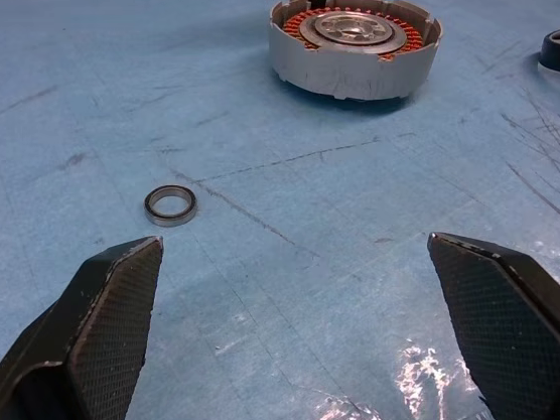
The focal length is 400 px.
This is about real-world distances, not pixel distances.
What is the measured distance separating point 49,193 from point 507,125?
0.761 ft

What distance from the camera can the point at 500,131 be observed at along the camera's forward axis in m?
0.214

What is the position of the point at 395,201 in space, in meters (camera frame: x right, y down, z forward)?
(0.049, -0.003, 0.171)

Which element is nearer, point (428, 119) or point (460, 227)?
point (460, 227)

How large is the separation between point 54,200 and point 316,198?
0.109 metres

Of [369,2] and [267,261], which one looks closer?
[267,261]

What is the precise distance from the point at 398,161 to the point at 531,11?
0.889 ft

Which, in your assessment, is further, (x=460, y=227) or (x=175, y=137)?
(x=175, y=137)

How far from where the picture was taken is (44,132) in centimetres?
19.0

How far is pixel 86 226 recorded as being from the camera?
0.494 feet

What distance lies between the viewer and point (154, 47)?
0.260 m

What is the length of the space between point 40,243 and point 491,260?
146mm

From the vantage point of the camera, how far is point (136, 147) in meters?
0.186

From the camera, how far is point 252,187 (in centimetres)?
17.1

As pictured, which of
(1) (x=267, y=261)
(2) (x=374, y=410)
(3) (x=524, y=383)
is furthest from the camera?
(1) (x=267, y=261)

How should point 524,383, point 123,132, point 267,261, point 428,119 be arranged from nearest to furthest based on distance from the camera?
point 524,383 → point 267,261 → point 123,132 → point 428,119

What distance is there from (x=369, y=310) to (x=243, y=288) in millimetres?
43

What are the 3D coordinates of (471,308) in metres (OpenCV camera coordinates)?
(0.042, 0.022, 0.087)

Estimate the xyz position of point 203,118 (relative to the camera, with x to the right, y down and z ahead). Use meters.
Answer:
(-0.040, -0.048, 0.206)

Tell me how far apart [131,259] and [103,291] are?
0.014 metres

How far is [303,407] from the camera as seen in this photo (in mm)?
111

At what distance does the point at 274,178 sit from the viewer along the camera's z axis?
6.95 inches

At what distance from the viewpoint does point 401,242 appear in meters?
0.155
